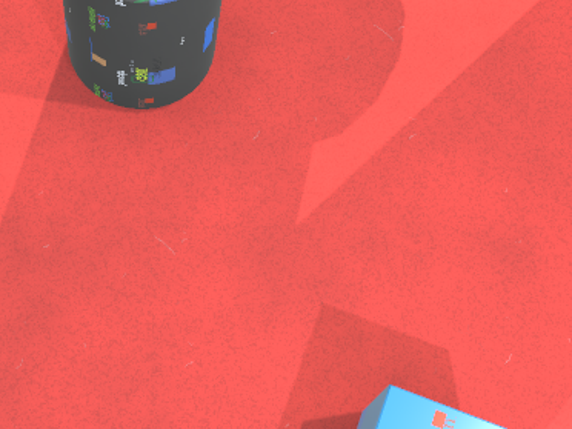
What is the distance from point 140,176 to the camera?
67.1 cm

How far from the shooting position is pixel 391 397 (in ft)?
1.88

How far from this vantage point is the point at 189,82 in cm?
67.0

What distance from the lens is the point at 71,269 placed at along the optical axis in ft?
2.13

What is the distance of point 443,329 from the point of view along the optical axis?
0.66 metres
